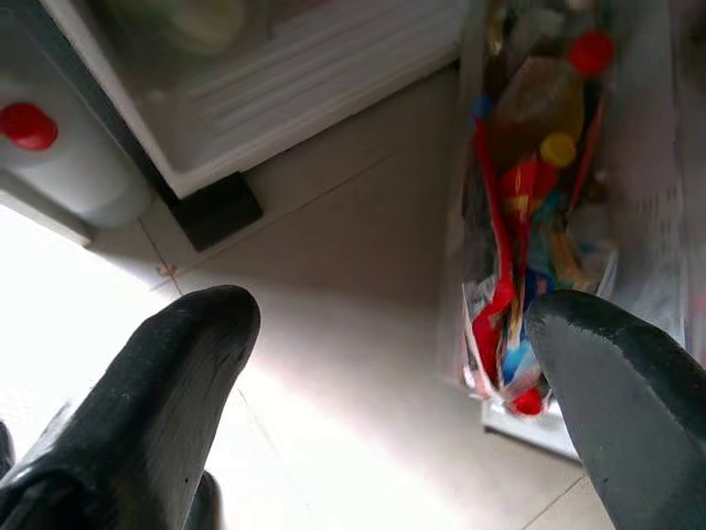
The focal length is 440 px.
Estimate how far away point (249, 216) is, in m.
0.65
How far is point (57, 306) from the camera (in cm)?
60.5
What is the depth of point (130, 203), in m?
0.59
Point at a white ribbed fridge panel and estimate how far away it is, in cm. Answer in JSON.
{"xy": [299, 77], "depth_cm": 60.5}
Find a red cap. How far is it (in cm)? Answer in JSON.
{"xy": [30, 124], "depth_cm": 40.2}
